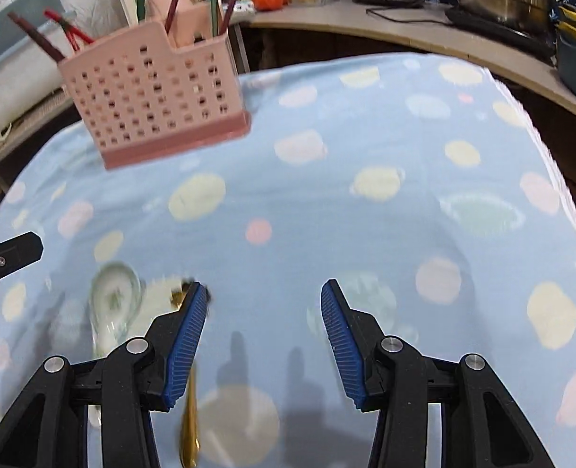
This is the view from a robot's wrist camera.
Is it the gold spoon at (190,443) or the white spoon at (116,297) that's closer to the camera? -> The gold spoon is nearer the lens.
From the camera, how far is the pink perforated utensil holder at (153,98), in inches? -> It's 9.7in away.
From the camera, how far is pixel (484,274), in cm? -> Around 15.4cm.
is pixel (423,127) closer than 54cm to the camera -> yes
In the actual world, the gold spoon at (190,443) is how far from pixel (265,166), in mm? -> Roughly 218mm in a straight line.
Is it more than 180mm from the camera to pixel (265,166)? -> yes
